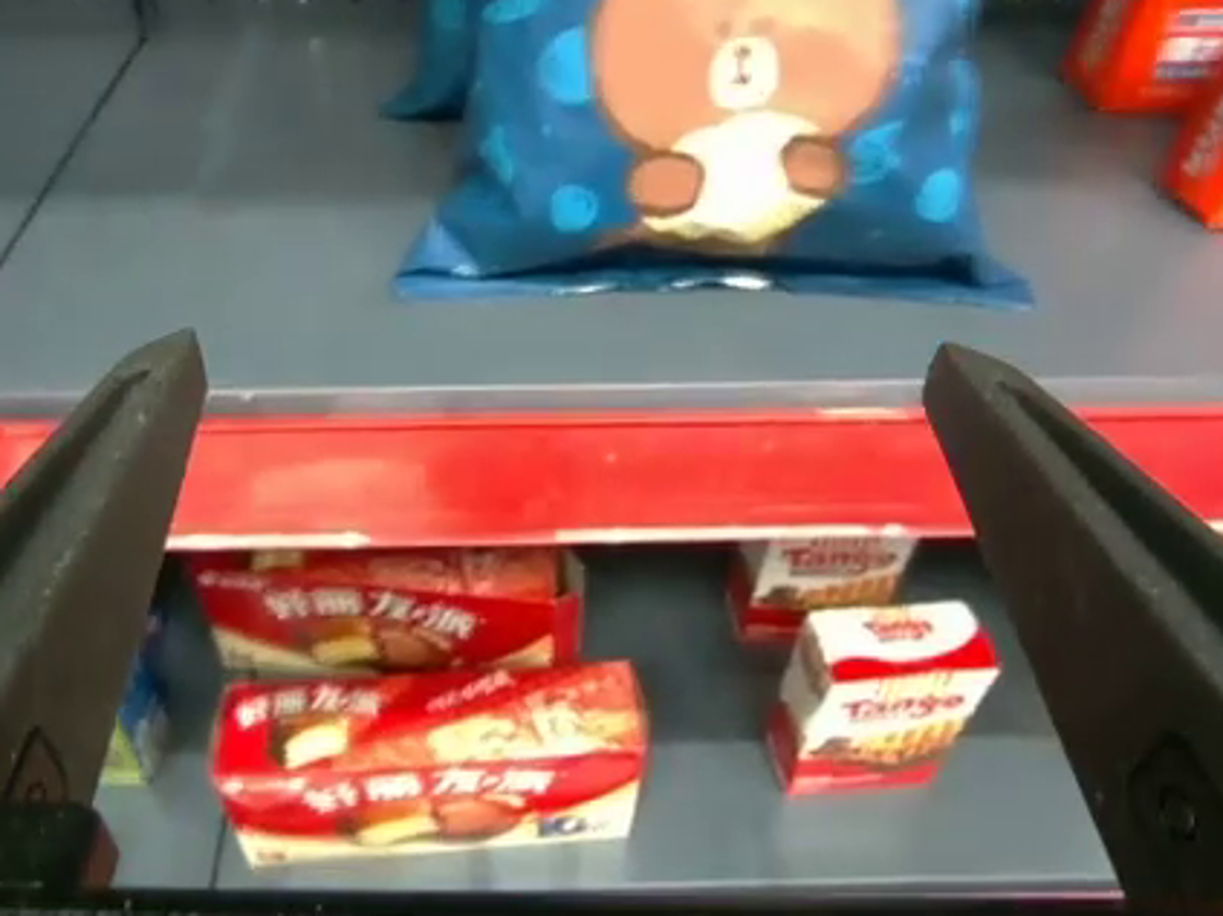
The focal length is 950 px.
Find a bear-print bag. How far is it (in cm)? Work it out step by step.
Pixel: (724, 108)
Edges: (475, 83), (978, 90)
Size in the image = √((978 - 475)² + (90 - 83)²) = 503 px
Real size ≈ 14.8 cm
Distance = focal length × real size / size in the image = 950 × 14.8 / 503 = 28.0 cm
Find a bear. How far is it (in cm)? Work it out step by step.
Pixel: (750, 7)
Edges: (594, 70), (897, 63)
Size in the image = √((897 - 594)² + (70 - 63)²) = 303 px
Real size ≈ 8.5 cm
Distance = focal length × real size / size in the image = 950 × 8.5 / 303 = 26.7 cm
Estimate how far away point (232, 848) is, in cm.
55.6
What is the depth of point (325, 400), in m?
0.284
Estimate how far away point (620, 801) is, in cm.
54.6
